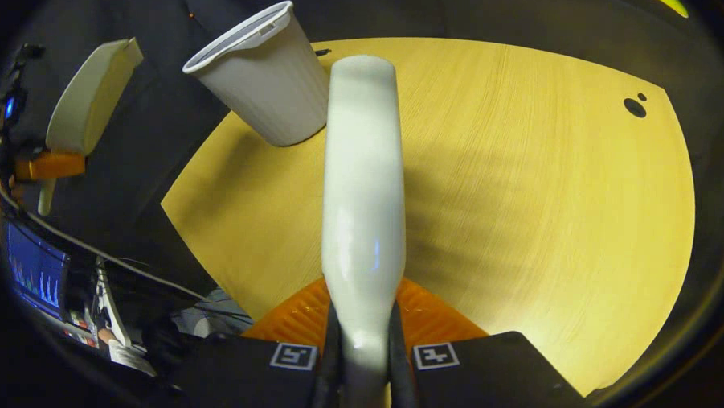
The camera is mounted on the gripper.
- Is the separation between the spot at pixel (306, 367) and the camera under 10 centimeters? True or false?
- true
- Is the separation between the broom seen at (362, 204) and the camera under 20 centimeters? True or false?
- true
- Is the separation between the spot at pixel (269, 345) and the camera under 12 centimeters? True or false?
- true
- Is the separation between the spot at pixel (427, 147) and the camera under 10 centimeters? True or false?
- false
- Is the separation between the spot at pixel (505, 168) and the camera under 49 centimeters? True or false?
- true
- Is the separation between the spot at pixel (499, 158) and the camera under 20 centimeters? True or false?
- false
